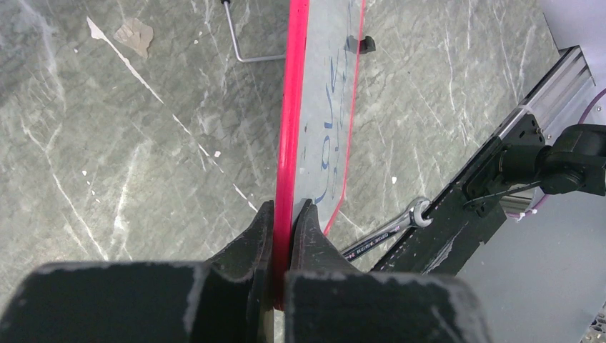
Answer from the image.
Not the pixel distance, the real one: how far is the point at (561,167) from the point at (90,143)?
a. 55.7 centimeters
b. 119.8 centimeters
a

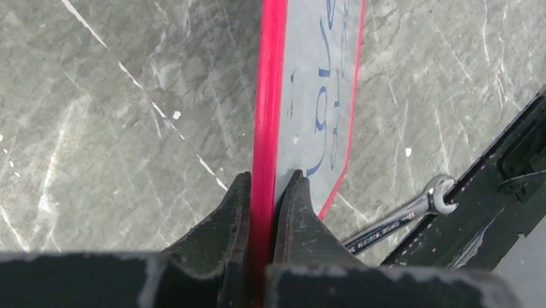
Not the pixel distance, the real one: how far is the point at (472,265) from the point at (532,264)?
a. 11.0 centimeters
b. 22.5 centimeters
c. 5.4 centimeters
a

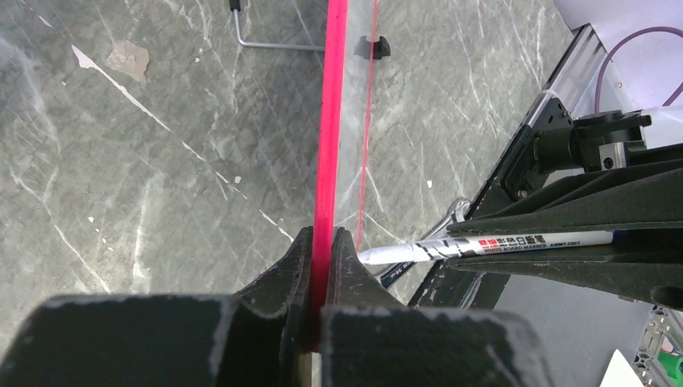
Not the pixel distance, the real one: how far is the point at (340,355) from the point at (535,208)?
a. 17.8 centimeters
b. 26.2 centimeters
a

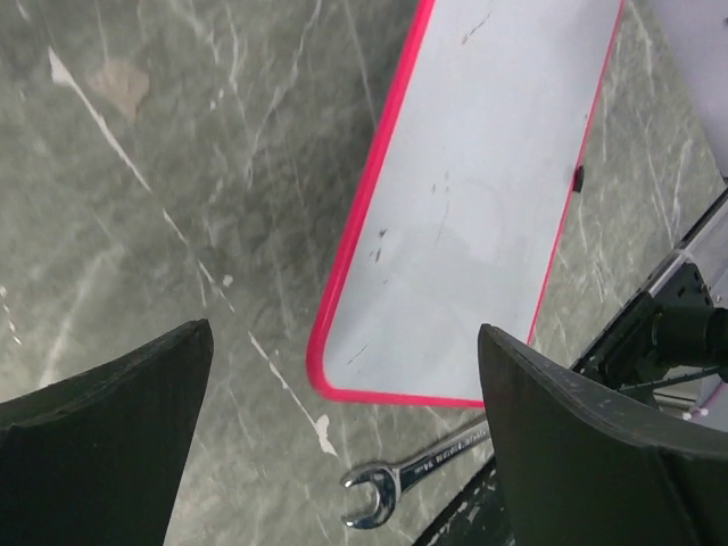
Not the pixel distance, the real one: how far is the point at (393,295) from the point at (622,224)?
a. 80.4 centimeters
b. 20.1 centimeters
c. 40.2 centimeters
d. 10.0 centimeters
c

